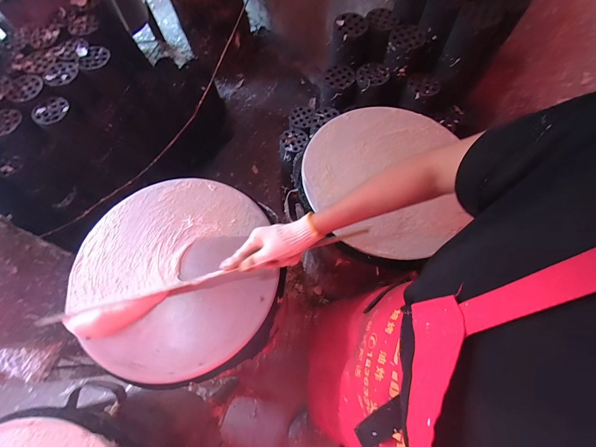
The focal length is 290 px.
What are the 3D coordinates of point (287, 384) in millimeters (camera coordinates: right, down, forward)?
(-43, 664, 1212)

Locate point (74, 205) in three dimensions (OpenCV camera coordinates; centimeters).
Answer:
(-78.7, -6.3, 103.5)

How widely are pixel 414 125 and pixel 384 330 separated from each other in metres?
0.481

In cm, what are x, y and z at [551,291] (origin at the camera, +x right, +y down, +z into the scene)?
(16.5, 4.4, 19.0)

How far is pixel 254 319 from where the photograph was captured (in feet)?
1.693

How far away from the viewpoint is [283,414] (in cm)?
116.3

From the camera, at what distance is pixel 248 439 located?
3.623 ft

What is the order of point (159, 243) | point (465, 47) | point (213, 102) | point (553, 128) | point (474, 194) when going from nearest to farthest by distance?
point (553, 128) → point (474, 194) → point (159, 243) → point (465, 47) → point (213, 102)

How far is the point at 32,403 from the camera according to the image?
1164mm

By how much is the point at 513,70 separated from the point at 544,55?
0.296 feet

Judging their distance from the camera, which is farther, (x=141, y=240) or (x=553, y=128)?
(x=141, y=240)

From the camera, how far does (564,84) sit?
963 millimetres

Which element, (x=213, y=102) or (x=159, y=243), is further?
(x=213, y=102)

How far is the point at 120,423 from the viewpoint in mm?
496

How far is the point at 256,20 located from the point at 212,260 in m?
2.050

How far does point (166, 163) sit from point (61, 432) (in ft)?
3.793

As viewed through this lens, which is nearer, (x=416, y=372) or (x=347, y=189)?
(x=416, y=372)

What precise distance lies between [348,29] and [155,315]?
906 mm

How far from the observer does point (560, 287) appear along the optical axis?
0.613ft

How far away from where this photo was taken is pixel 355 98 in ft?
3.074

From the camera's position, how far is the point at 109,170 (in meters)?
1.028

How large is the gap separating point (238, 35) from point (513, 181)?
70.78 inches

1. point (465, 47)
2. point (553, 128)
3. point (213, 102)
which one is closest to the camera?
point (553, 128)
